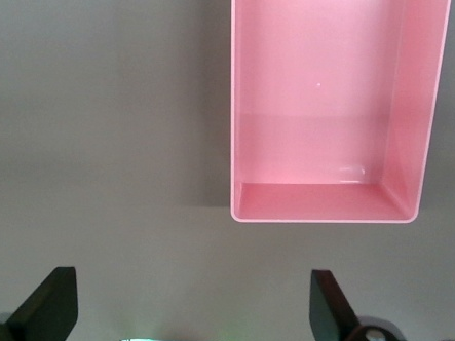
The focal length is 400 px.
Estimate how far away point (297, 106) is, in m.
0.57
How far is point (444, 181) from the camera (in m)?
0.59
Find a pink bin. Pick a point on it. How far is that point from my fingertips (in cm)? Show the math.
Where the fingertips would meet: at (198, 278), depth ≈ 16.4 cm
Pink bin: at (339, 34), depth ≈ 53.8 cm
Ahead = object depth - fingertip depth = 53.8 - 16.4 = 37.4 cm
Right of the fingertips ≈ 16.7 cm
Down from the fingertips ≈ -19.4 cm
Total distance = sqrt(ahead^2 + right^2 + down^2) = sqrt(37.4^2 + 16.7^2 + (-19.4)^2) = 45.3 cm
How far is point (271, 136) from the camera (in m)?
0.58
